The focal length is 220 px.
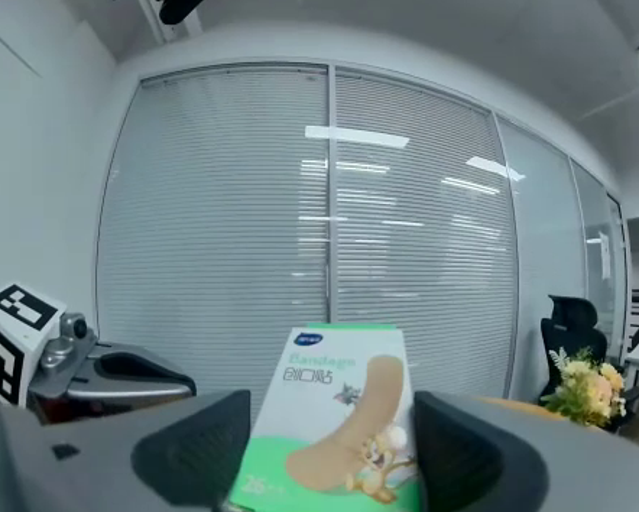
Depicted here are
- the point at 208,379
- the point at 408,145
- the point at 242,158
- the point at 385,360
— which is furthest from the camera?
the point at 408,145

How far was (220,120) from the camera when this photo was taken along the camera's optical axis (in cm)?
92.8

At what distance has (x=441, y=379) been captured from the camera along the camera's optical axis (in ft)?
2.939

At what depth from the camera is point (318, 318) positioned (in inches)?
33.89

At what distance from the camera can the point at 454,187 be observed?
102.5 centimetres

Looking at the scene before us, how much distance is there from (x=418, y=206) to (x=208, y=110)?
111.2 cm

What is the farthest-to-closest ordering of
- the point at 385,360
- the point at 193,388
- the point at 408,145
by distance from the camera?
the point at 408,145 → the point at 193,388 → the point at 385,360

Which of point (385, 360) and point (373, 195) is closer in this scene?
point (385, 360)

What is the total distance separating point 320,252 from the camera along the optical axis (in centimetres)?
89.7

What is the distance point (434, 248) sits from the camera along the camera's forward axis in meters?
0.968

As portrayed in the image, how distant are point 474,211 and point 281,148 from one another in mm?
1021

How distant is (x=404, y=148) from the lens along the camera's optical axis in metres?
1.018

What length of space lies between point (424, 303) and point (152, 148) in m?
1.484

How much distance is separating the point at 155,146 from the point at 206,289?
0.750m

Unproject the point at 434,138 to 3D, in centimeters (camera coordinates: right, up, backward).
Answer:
(61.2, 65.4, -105.4)

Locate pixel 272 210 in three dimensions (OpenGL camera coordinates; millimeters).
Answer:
(-193, 190, -897)

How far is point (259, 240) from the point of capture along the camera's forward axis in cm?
87.3

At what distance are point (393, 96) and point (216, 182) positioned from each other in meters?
1.034

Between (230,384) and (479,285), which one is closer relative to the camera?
(230,384)

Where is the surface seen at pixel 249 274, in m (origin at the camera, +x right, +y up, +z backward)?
(-0.280, -0.069, -0.849)

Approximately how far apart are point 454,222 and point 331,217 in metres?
0.628

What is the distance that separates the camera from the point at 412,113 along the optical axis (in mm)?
1059

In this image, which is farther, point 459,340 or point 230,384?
point 459,340
